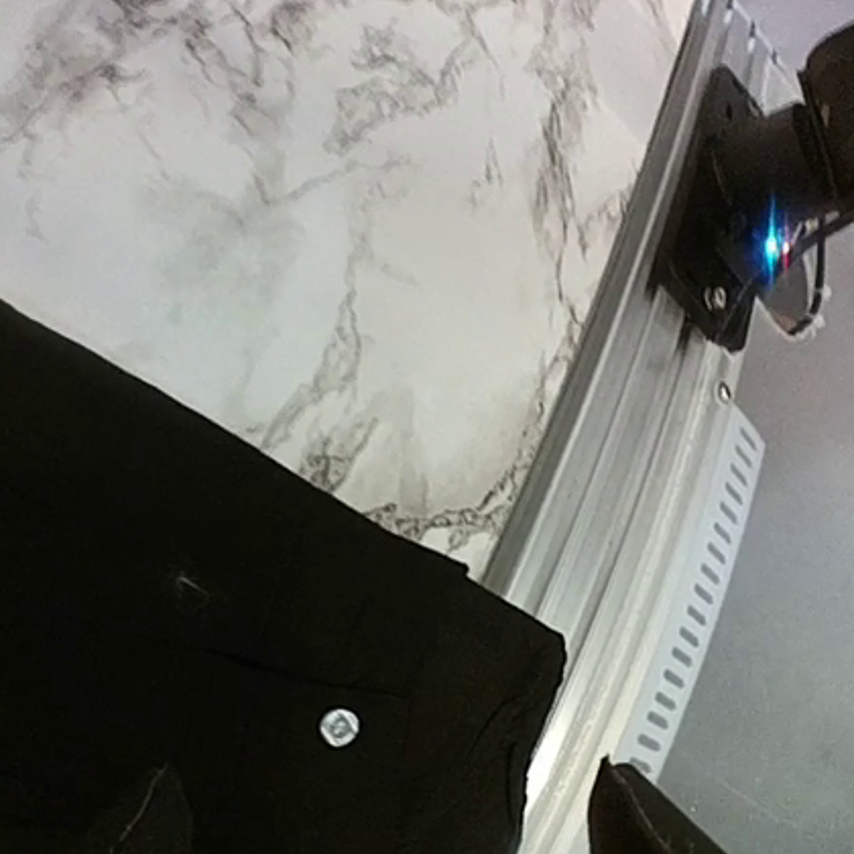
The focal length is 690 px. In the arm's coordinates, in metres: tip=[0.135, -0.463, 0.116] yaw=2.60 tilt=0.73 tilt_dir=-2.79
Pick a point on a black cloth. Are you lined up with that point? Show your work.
Black cloth: at (15, 588)
Spot straight below the gripper: (218, 684)
Error right in the picture ≈ -0.055 m
Error up in the picture ≈ 0.027 m
Picture right, in the arm's axes = (cos(yaw), sin(yaw)) = (cos(2.60), sin(2.60)) = (-0.857, 0.516)
Picture up, in the arm's axes = (-sin(yaw), cos(yaw)) = (-0.516, -0.857)
Move = error right × picture right + error up × picture up = -0.055 × (-0.857, 0.516) + 0.027 × (-0.516, -0.857) = (0.033, -0.052) m
Target = tip + move = (0.135, -0.463) + (0.033, -0.052) = (0.168, -0.515) m
Distance to move = √(0.033² + (-0.052)²) = 0.062 m
Lined up (within 0.02 m)? 0.062 ≥ 0.02, so no
